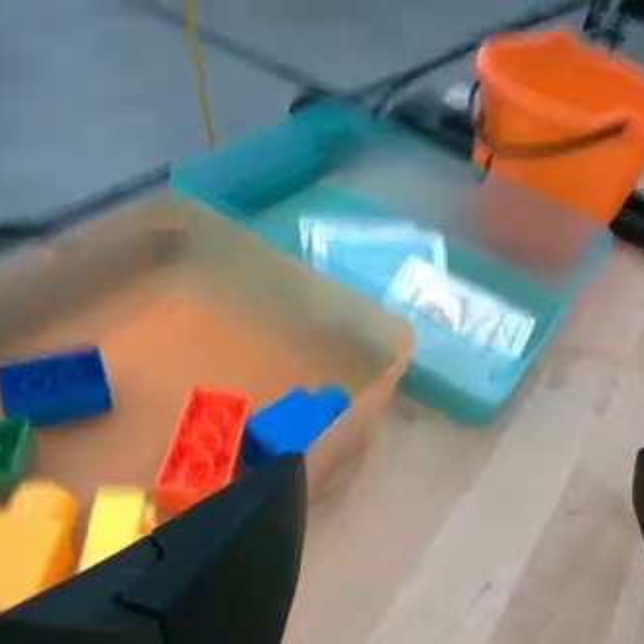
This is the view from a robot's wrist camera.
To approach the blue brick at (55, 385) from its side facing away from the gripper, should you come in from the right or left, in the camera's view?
Left
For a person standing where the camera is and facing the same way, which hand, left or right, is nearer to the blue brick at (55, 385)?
Left
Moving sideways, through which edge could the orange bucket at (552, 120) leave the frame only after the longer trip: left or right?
Left
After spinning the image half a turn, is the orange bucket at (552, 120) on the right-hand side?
No
